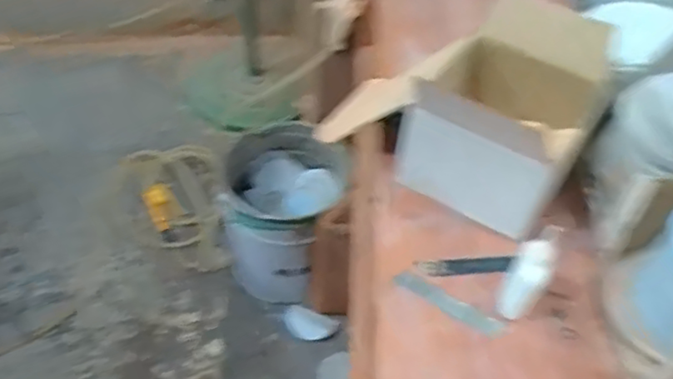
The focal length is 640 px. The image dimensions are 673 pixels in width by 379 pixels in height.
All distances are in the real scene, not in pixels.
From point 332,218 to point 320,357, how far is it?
0.381m

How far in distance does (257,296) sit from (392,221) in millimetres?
1037

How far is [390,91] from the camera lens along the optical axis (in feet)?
2.313

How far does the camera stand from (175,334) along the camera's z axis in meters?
1.498

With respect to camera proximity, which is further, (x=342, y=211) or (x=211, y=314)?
(x=211, y=314)

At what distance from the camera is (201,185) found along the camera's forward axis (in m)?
1.849

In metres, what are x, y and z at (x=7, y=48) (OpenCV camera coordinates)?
(-1.115, -0.476, 2.082)

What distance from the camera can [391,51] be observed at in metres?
0.887

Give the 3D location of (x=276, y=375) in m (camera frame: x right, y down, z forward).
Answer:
(-0.140, 0.425, 1.441)

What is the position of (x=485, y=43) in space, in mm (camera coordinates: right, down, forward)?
(139, -138, 624)

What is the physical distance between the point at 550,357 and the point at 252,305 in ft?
3.686

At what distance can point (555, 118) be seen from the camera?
2.044 feet

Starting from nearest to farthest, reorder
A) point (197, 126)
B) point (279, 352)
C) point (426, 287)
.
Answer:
point (426, 287), point (279, 352), point (197, 126)

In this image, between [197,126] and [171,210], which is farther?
[197,126]

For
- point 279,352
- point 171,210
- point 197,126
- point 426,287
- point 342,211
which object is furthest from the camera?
point 197,126

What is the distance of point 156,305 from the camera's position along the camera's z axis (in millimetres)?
1550

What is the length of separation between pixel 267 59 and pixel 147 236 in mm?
781

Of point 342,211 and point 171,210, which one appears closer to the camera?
point 342,211

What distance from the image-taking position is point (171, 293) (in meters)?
1.562

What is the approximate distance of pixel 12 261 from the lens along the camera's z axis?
5.153 ft

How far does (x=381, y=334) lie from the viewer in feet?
1.767

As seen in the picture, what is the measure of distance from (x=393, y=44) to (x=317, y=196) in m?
0.715

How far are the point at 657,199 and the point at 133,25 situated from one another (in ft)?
6.147
